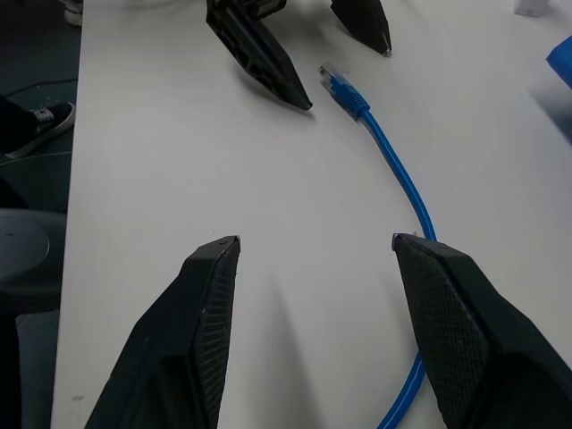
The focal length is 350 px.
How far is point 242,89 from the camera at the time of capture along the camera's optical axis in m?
0.223

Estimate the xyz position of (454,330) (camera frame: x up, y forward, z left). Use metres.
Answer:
(-0.022, 0.068, -0.034)

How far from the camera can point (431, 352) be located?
0.254ft

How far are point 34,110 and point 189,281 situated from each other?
1193mm

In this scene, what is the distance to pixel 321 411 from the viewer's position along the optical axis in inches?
5.20

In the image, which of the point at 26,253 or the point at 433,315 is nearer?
the point at 433,315

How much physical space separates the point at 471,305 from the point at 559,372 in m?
0.015

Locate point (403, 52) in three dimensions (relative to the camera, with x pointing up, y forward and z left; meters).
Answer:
(0.112, 0.239, -0.084)

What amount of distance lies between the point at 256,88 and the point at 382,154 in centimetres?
9.0

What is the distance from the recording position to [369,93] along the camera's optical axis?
22.0 cm

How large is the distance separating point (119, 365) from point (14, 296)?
29.3cm

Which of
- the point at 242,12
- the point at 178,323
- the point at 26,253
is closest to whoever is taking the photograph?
the point at 178,323

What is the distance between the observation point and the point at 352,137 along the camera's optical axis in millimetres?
203

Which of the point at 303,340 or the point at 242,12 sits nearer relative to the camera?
the point at 303,340

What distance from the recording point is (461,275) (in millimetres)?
70

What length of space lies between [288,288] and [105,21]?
0.838 feet

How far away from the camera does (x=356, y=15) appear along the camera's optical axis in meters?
0.232

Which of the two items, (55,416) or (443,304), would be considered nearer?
(443,304)

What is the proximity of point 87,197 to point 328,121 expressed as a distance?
0.142 meters

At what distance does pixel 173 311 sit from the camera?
0.218 feet

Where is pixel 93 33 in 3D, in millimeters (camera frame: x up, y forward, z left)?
(137, 262, 141)

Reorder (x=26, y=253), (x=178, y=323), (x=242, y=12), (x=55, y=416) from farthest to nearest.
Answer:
(x=26, y=253) > (x=242, y=12) > (x=55, y=416) > (x=178, y=323)

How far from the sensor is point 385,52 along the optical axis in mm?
233
